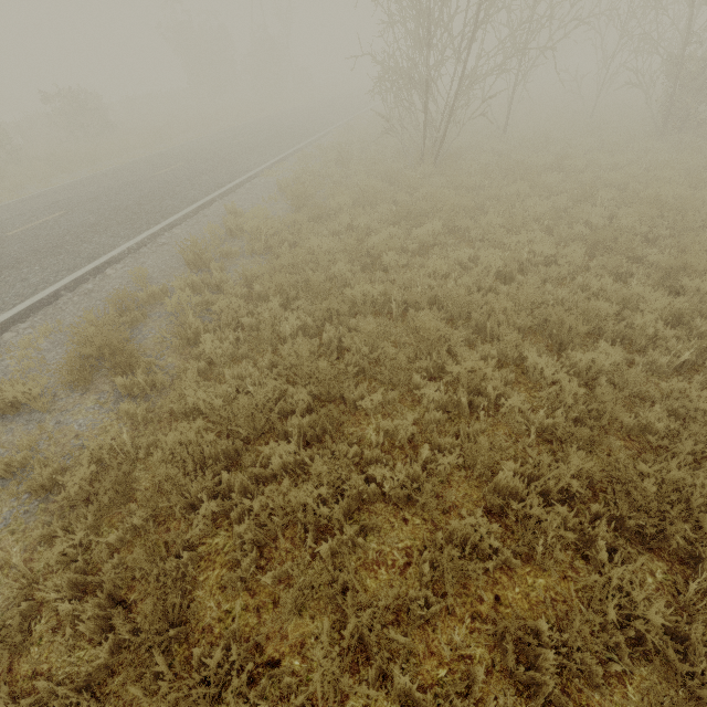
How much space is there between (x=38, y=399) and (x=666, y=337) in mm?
8646

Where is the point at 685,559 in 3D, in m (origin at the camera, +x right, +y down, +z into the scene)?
(2.95, 1.83, 3.14)

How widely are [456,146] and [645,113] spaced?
471 inches

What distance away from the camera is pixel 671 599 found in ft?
9.66

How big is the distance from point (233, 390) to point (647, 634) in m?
4.46

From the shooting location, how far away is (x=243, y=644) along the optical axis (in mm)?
2717

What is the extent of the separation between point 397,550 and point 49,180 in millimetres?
19477

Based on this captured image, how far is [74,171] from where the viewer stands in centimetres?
1592

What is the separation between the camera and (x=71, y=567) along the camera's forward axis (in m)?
3.16

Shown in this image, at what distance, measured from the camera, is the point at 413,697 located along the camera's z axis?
2496mm

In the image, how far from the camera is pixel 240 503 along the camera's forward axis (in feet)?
11.9

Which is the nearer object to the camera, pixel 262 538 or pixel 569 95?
pixel 262 538

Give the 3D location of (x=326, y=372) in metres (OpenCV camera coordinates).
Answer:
(-0.34, 0.24, 4.46)

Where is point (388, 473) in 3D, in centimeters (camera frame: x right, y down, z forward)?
(33, 113, 333)

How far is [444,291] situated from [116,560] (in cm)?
552

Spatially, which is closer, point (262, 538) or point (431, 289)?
point (262, 538)

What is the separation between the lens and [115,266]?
314 inches

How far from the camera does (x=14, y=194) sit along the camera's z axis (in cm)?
1333

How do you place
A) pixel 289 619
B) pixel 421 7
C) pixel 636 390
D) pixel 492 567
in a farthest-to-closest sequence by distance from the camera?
pixel 421 7
pixel 636 390
pixel 492 567
pixel 289 619

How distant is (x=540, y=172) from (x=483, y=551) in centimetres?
1188

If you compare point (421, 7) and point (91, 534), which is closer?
point (91, 534)

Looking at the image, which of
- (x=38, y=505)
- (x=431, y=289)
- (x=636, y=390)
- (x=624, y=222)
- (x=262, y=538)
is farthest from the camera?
(x=624, y=222)

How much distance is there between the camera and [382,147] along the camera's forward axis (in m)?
14.8
